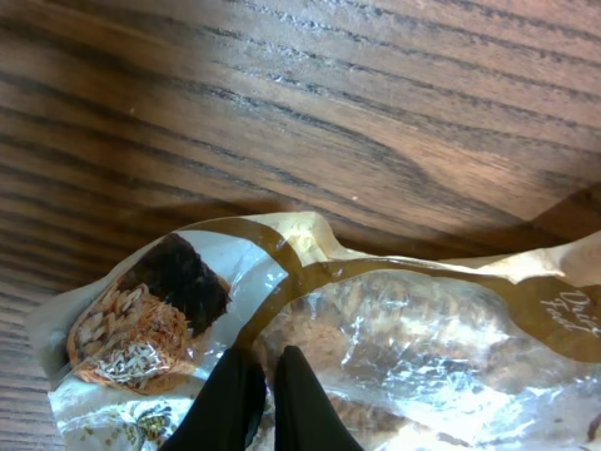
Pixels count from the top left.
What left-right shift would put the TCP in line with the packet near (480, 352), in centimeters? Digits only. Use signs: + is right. 6.0
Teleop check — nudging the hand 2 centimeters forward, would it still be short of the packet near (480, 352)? No
